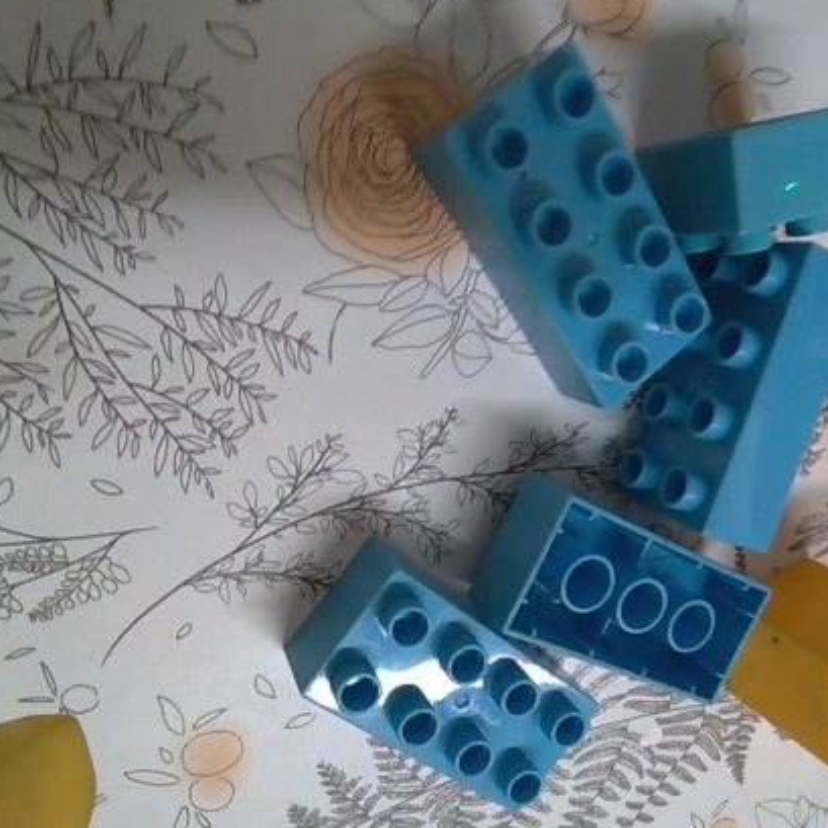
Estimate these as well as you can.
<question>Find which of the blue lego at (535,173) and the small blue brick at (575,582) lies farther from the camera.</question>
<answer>the small blue brick</answer>
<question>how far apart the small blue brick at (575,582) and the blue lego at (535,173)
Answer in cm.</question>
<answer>about 8.5 centimetres</answer>
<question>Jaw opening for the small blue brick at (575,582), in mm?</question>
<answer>about 30 millimetres</answer>
